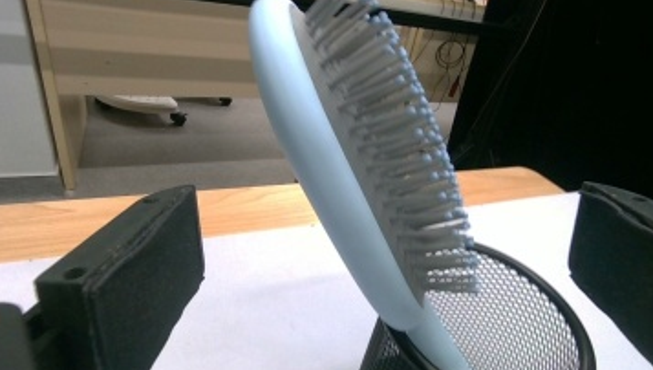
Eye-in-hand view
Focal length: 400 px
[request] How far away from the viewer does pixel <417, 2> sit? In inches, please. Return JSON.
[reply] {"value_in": 53.7}
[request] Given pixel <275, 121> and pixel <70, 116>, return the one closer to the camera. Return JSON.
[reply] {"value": "pixel <275, 121>"}
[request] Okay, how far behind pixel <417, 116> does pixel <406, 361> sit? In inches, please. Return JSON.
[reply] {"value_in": 1.6}
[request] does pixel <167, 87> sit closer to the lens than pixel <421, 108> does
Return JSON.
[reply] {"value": false}
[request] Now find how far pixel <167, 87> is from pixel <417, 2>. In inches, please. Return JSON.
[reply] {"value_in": 35.2}
